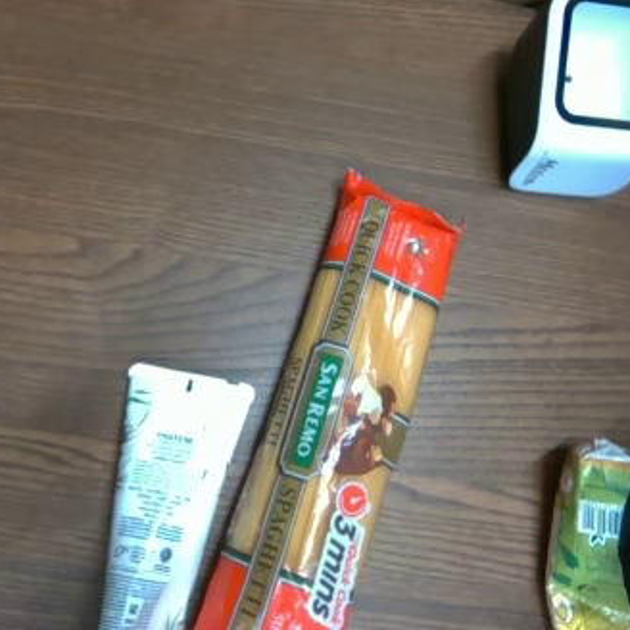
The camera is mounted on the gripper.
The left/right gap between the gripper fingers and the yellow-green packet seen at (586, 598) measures 18 cm to the right.
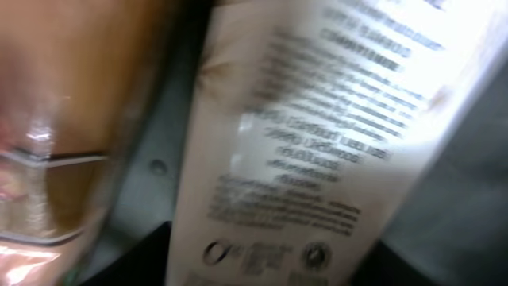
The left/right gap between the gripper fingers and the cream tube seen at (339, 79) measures 2 cm to the right.
